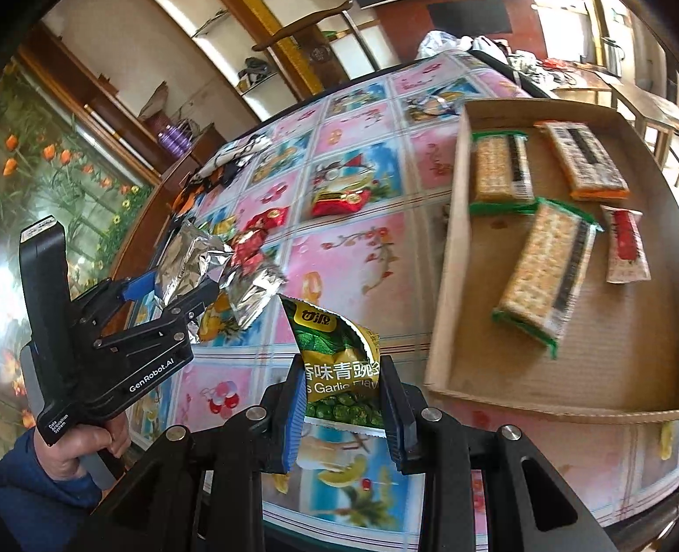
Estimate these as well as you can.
**Can you tell how far the point at (x=237, y=390) is from the camera?
1: 23.4 cm 2: 38.9 cm 3: 64.8 cm 4: 107.8 cm**
1

**What's the distance from my viewpoint to the red packet at (x=340, y=200)?
1: 28.1 cm 2: 72.3 cm 3: 45.1 cm**
1

**ok so the cardboard tray at (x=445, y=296) and the green garlic pea packet at (x=340, y=362), which one is further away from the camera in this shot
1: the green garlic pea packet 2: the cardboard tray**
2

**please estimate depth for the point at (x=223, y=104)
1: 288.4 cm 2: 587.8 cm 3: 141.5 cm**
3

**Would you say the point at (x=322, y=322) or the point at (x=239, y=78) is farther from the camera?
1: the point at (x=322, y=322) 2: the point at (x=239, y=78)**
2

**How far from the camera would you say the point at (x=198, y=290) is?
1: 18.1 cm 2: 31.9 cm 3: 56.4 cm**
1

**For this image, determine the depth of the point at (x=307, y=221).
1: 56.0 cm 2: 31.2 cm**
2

